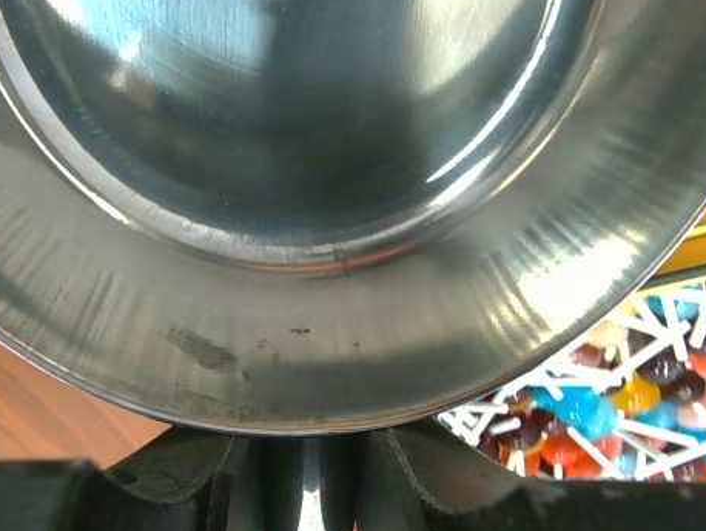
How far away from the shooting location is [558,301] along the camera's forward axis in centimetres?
10.0

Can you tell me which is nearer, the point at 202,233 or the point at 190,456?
the point at 190,456

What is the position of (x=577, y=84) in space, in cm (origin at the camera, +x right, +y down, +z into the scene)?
(3.9, -3.2, 11.0)

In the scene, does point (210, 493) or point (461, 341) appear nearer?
point (210, 493)

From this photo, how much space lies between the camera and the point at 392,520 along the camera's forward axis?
2.39 inches

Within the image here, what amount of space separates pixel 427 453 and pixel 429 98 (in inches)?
2.46

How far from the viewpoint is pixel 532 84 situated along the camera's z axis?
11.2 centimetres

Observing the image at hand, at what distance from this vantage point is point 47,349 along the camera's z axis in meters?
0.083

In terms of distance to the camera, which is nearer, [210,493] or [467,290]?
[210,493]

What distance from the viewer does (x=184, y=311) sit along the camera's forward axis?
100mm

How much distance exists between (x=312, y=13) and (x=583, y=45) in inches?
1.87

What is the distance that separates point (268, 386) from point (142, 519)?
49 mm

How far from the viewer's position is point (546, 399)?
0.190m

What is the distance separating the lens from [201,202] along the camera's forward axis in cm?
11.0

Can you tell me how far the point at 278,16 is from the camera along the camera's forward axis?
10.5 cm

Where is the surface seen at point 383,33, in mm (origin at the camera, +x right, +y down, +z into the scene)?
(5, -40, 107)

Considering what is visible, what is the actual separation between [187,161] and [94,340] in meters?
0.037

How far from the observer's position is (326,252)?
0.114 m

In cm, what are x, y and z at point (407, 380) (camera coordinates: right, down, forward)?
(0.8, 1.8, 9.5)

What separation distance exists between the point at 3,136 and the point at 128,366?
4.3cm
